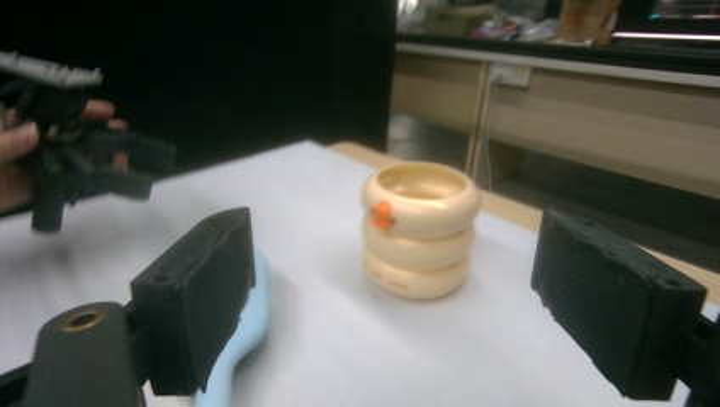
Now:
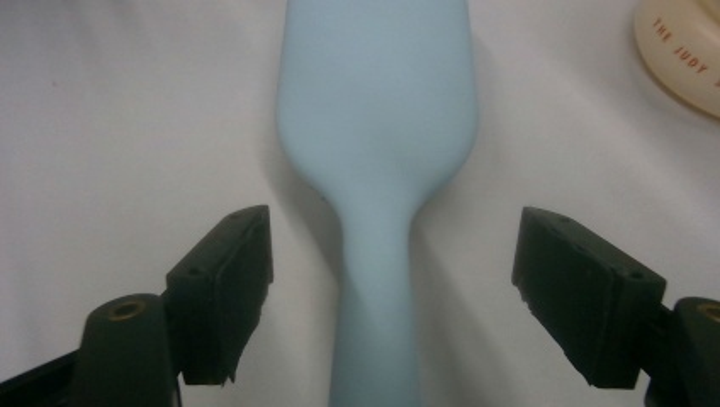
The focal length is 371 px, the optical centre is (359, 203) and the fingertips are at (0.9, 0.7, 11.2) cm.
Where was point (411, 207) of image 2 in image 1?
[234, 357]
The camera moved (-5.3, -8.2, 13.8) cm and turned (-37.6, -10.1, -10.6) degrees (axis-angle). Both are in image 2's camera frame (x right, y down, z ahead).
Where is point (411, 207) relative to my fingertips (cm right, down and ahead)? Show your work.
In image 1: (234, 357)
Lens distortion: small
With the camera's turn undone = (234, 357) rotated by (37.6, 10.1, 10.6) degrees = (306, 85)
Shift in y = 85 - 207 = -122 px
Pixels from centre = 85 - 203 = -118 px
Depth = (focal length × move down - pixels from centre × move ahead) / shift = (371 × (-8.2) - (-118) × 13.8) / (-122) = (-3042.2 - (-1628.4)) / (-122) = -1413.8 / (-122) = 11.6 cm
Right of the camera = (x - centre x) × depth / focal length = (411 - 359) × 11.6 / 371 = 1.6 cm
Down from the camera = (y - centre y) × depth / focal length = (207 - 203) × 11.6 / 371 = 0.1 cm
From the fingertips = (right, down, depth) - fingertips = (1.6, 0.1, 11.6) - (0.9, 0.7, 11.2) = (0.7, -0.6, 0.4) cm
Between the fingers? maybe
